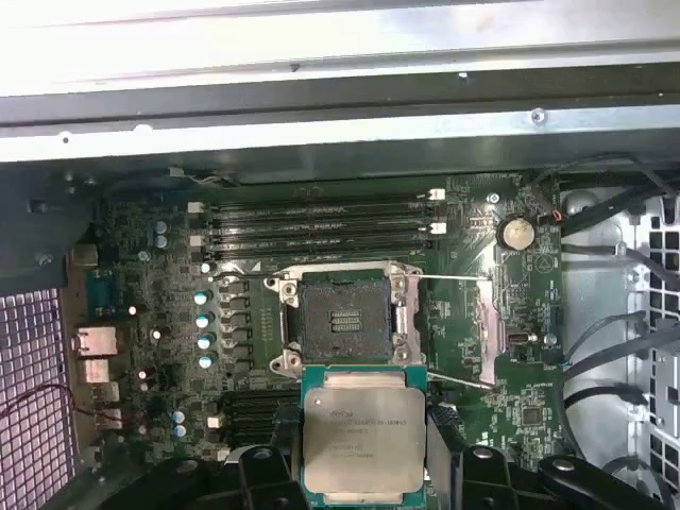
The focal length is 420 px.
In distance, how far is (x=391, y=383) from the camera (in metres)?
0.152

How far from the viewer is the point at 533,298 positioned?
0.911ft

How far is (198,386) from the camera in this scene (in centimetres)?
28.0

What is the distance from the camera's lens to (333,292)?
0.274 meters

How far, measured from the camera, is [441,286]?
0.911 feet

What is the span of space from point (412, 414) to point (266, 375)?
0.153 meters

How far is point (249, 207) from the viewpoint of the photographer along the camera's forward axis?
0.273 m

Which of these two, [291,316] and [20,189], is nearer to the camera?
[20,189]

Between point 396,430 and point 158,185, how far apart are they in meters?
0.200

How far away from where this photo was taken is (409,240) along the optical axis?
27.3 cm

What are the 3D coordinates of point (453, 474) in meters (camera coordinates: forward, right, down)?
(0.113, 0.031, 0.058)

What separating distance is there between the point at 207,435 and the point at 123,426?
0.190 ft

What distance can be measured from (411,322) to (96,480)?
0.217 metres

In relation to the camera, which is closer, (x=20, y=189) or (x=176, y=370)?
(x=20, y=189)

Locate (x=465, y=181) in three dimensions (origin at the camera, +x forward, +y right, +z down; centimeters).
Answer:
(27.1, 8.2, -5.2)

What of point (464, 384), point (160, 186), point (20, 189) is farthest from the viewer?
point (464, 384)

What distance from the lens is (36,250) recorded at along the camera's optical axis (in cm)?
21.0

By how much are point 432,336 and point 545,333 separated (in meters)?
0.075

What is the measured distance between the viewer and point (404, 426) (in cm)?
14.8

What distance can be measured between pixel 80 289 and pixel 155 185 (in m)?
0.078

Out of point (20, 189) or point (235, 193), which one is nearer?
point (20, 189)

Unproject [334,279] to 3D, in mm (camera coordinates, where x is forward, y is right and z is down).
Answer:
(275, -3, 12)

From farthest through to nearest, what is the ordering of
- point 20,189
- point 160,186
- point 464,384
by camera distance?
point 464,384
point 160,186
point 20,189
